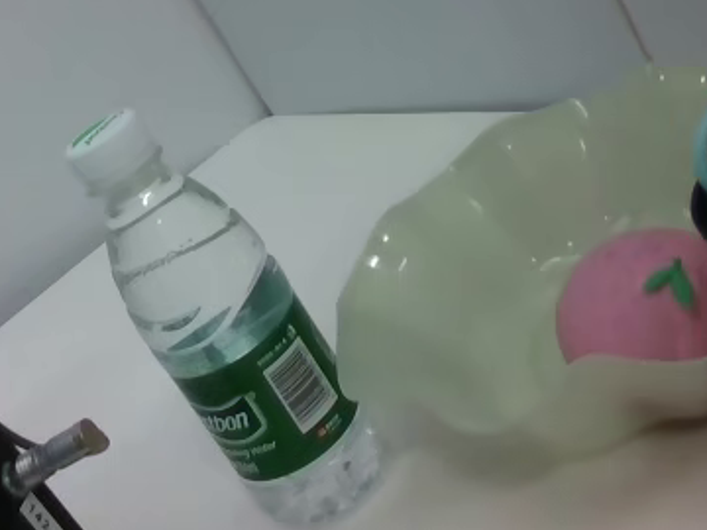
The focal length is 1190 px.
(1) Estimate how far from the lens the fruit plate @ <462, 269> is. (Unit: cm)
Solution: 52.6 cm.
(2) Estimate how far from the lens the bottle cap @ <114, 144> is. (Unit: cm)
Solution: 43.3 cm.
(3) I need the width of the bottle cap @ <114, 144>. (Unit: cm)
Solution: 3.0 cm.
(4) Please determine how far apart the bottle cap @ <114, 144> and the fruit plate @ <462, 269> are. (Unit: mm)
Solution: 180 mm.
